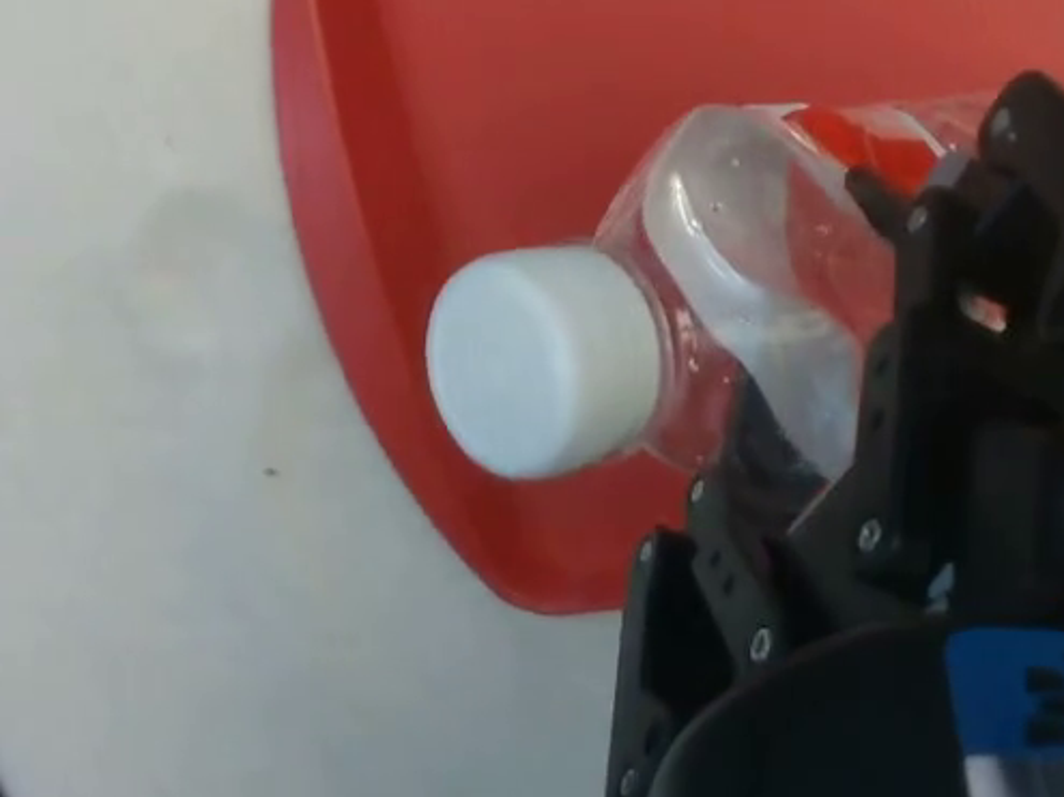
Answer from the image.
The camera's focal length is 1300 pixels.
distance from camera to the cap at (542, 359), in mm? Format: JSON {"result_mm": 236}
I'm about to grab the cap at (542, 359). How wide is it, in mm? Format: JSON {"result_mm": 44}
